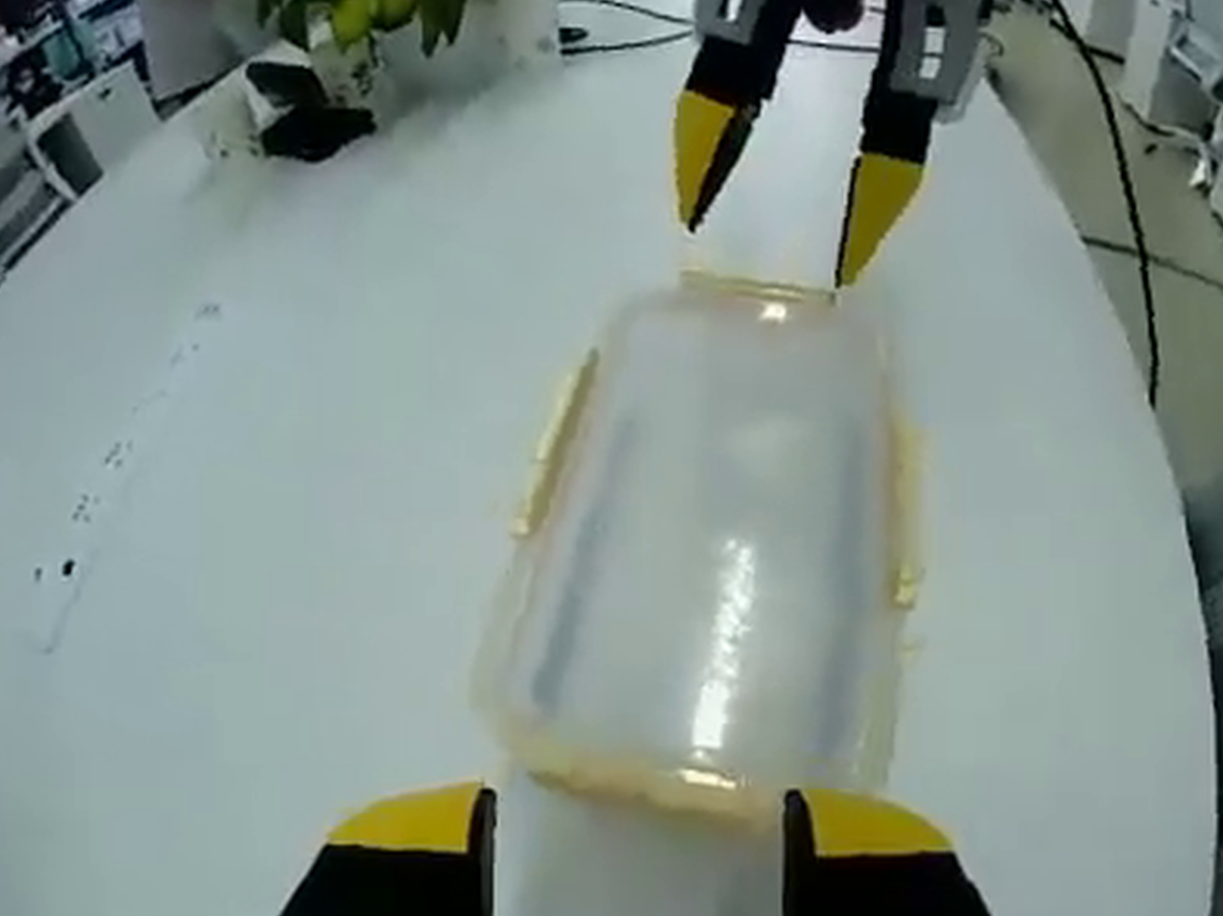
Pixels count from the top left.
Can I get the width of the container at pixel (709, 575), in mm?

Maybe 163 mm.

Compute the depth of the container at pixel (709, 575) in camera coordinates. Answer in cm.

The container at pixel (709, 575) sits about 25.1 cm away.

